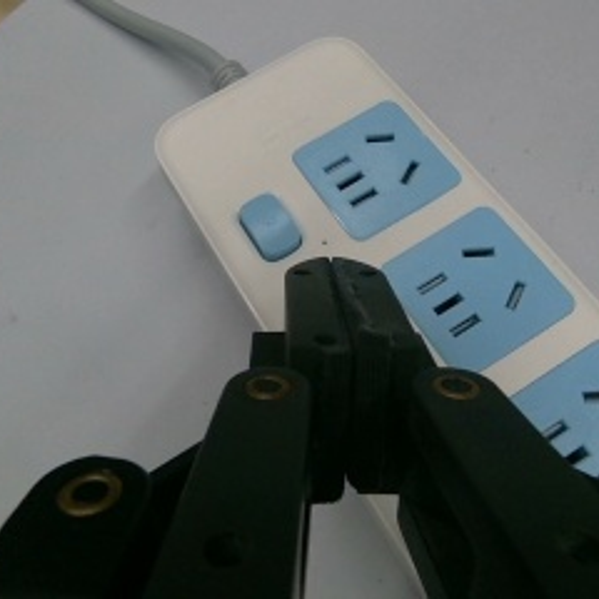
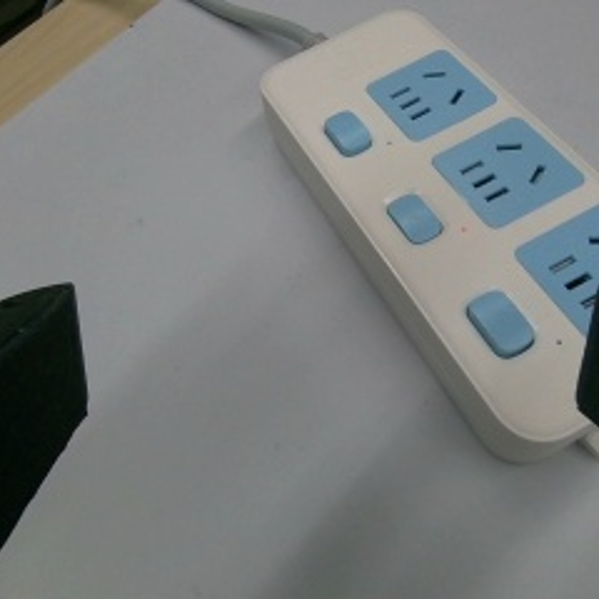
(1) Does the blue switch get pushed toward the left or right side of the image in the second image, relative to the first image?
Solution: Right.
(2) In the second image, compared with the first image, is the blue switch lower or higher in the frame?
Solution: Lower.
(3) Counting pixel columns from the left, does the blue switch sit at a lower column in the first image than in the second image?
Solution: Yes.
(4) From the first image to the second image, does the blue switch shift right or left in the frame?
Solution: Right.
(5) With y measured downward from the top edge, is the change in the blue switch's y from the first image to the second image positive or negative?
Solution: Positive.
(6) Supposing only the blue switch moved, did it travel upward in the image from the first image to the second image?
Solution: No.
